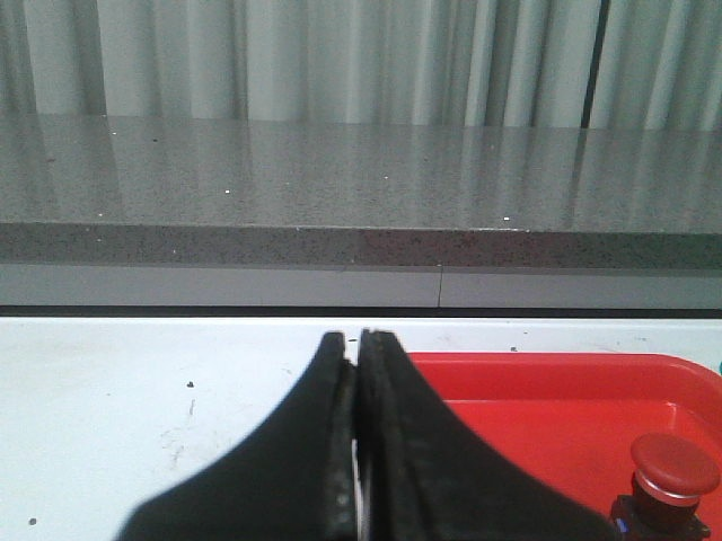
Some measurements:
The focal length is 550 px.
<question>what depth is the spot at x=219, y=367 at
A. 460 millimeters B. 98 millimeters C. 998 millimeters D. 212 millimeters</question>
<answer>A. 460 millimeters</answer>
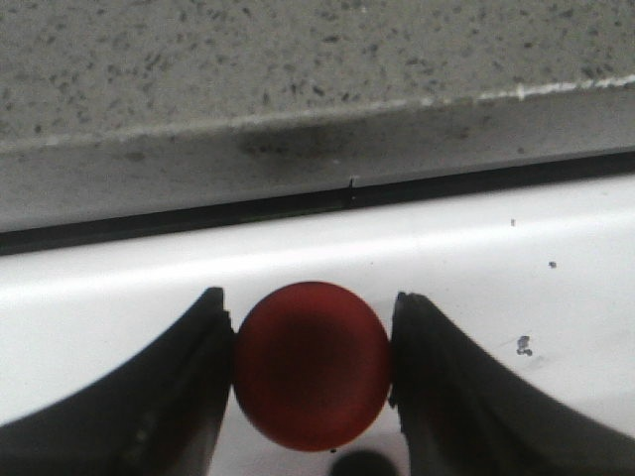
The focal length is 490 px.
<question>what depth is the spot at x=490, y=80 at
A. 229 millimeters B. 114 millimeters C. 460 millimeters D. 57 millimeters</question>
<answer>B. 114 millimeters</answer>
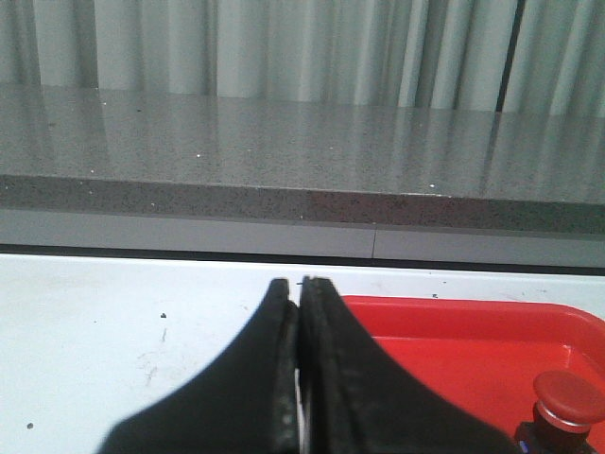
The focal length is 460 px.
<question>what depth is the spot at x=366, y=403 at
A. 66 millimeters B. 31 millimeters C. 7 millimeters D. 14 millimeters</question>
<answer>A. 66 millimeters</answer>
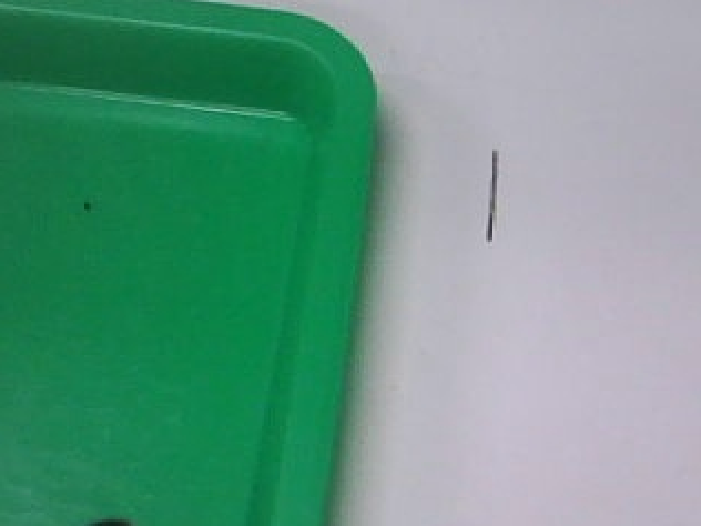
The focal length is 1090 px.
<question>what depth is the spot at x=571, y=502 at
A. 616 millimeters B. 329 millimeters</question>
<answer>B. 329 millimeters</answer>
